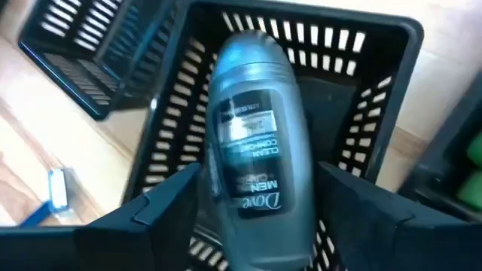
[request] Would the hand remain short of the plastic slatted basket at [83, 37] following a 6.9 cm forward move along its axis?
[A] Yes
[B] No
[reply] A
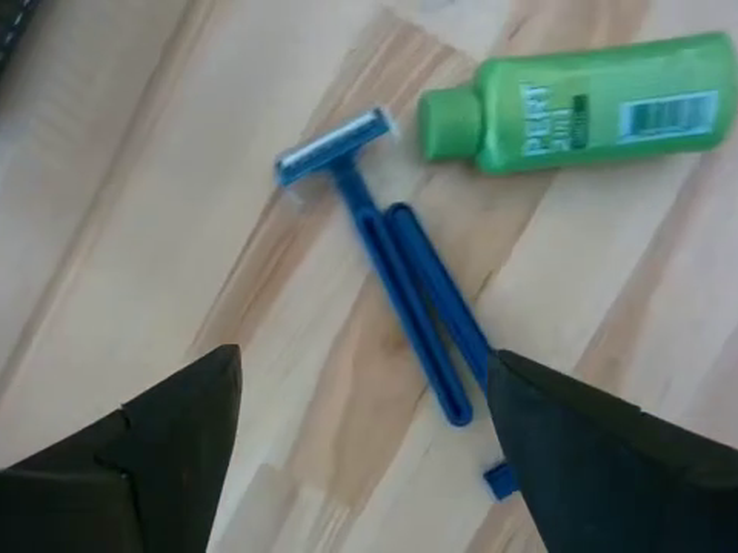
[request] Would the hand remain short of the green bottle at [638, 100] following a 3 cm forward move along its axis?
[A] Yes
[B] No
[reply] A
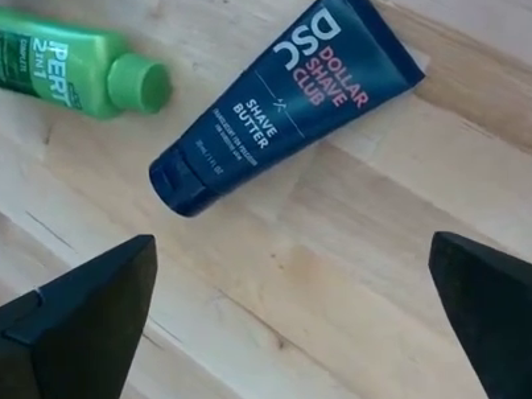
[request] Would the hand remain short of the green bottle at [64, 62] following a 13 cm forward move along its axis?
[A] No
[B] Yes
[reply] A
